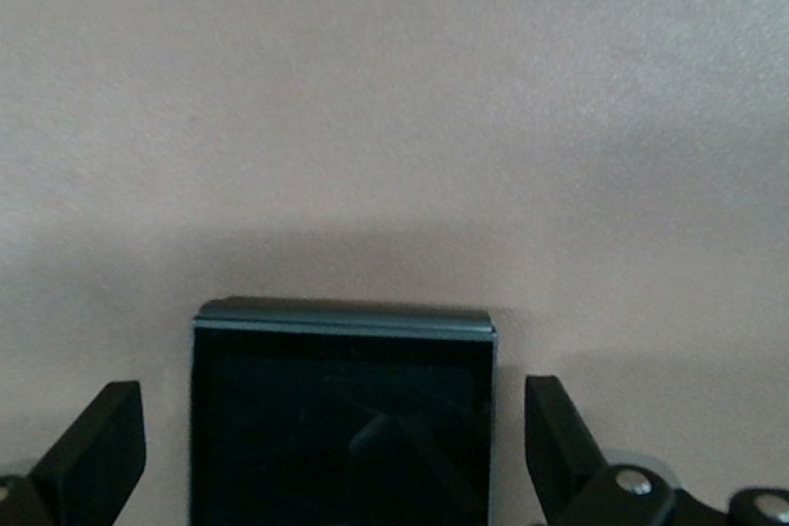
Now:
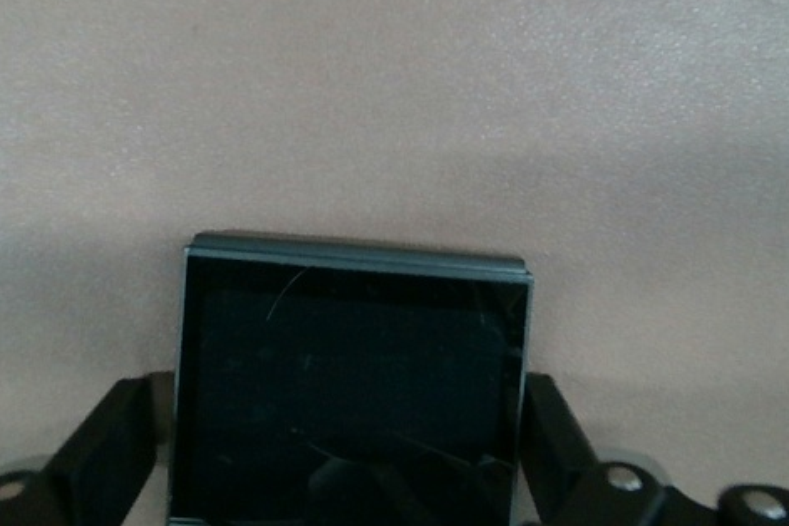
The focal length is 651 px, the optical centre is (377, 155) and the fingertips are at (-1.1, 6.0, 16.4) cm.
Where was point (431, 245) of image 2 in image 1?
[409, 305]
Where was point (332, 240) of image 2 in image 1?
[321, 304]
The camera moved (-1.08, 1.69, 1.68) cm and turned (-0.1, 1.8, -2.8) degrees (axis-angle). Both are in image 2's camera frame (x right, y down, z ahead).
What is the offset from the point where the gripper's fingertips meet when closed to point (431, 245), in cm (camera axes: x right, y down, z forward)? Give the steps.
In image 1: (409, 305)
Lens distortion: small
Without the rotation = (409, 305) rotated by (0.1, -1.8, 2.8) degrees = (381, 305)
Parallax in y = 305 − 245 = 60 px
Pixels from centre = 305 − 155 = 150 px
Depth = (focal length × move down − pixels from centre × move ahead) / parallax = (651 × 1.69 − 150 × 1.68) / 60 = (1100.19 − 252) / 60 = 848.19 / 60 = 14.1 cm
Right of the camera = (x − centre x) × depth / focal length = (431 − 377) × 14.1 / 651 = 1.2 cm
Down from the camera = (y − centre y) × depth / focal length = (245 − 155) × 14.1 / 651 = 1.9 cm
From the fingertips = (right, down, depth) − fingertips = (1.2, 1.9, 14.1) − (-1.1, 6.0, 16.4) = (2.3, -4.1, -2.3) cm
If I closed now, would that point be between the fingertips? no
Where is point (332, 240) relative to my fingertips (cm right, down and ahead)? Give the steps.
In image 1: (321, 304)
Lens distortion: small
Without the rotation = (321, 304) rotated by (0.1, -1.8, 2.8) degrees = (293, 300)
Parallax in y = 300 − 240 = 60 px
Pixels from centre = 300 − 155 = 145 px
Depth = (focal length × move down − pixels from centre × move ahead) / parallax = (651 × 1.69 − 145 × 1.68) / 60 = (1100.19 − 243.6) / 60 = 856.59 / 60 = 14.3 cm
Right of the camera = (x − centre x) × depth / focal length = (332 − 377) × 14.3 / 651 = -1.0 cm
Down from the camera = (y − centre y) × depth / focal length = (240 − 155) × 14.3 / 651 = 1.9 cm
From the fingertips = (right, down, depth) − fingertips = (-1.0, 1.9, 14.3) − (-1.1, 6.0, 16.4) = (0.1, -4.1, -2.1) cm
If I closed now, would that point be between the fingertips? no
